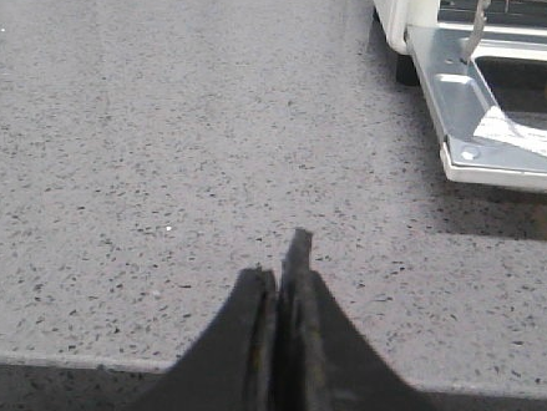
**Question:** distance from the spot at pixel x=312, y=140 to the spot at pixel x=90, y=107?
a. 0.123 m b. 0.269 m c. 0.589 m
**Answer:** a

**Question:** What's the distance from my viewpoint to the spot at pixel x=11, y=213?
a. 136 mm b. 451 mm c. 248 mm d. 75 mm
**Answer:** c

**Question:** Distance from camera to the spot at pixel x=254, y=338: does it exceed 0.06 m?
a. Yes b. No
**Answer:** a

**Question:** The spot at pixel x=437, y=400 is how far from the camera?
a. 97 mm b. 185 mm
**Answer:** b

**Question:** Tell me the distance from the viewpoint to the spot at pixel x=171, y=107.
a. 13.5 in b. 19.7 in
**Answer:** a

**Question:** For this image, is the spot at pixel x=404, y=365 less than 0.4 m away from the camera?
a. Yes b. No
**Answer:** a

